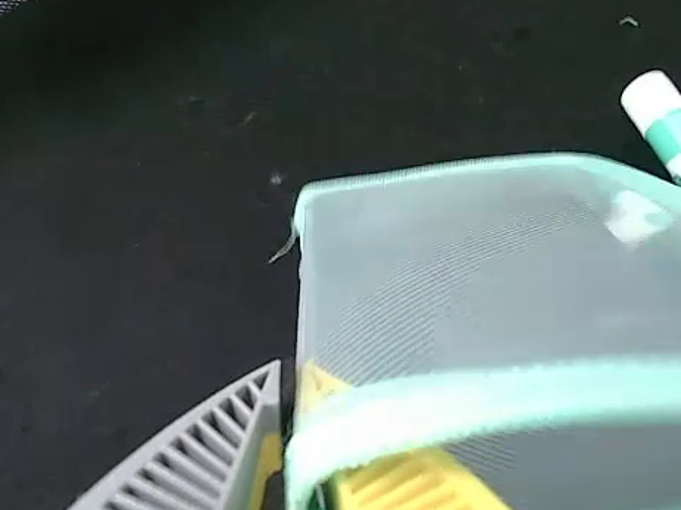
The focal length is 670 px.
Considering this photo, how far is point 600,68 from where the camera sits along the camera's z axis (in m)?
0.31

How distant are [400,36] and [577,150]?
0.11 meters

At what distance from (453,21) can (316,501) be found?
28.9 cm

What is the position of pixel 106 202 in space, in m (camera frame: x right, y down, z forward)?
(-0.112, -0.025, 0.320)

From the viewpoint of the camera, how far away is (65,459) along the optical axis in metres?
0.26

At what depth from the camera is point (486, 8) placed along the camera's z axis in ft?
1.12

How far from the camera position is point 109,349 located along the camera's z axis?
28.2 centimetres

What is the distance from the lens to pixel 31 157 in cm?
34.1

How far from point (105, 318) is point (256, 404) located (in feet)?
0.65

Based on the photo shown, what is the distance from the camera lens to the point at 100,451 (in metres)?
0.26

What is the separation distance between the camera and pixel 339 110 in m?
0.33

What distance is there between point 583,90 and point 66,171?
0.819 feet

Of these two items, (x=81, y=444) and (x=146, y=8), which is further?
(x=146, y=8)

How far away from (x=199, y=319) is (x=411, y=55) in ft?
0.55

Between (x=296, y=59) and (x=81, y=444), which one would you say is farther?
(x=296, y=59)

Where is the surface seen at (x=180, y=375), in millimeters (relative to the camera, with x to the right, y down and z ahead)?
(-66, 49, 271)

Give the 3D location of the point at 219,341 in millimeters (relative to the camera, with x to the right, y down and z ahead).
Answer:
(-50, 36, 276)

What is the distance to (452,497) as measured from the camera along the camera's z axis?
0.299 ft

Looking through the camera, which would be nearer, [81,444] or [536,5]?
[81,444]

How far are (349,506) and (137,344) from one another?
20.8 cm

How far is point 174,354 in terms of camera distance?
276 millimetres
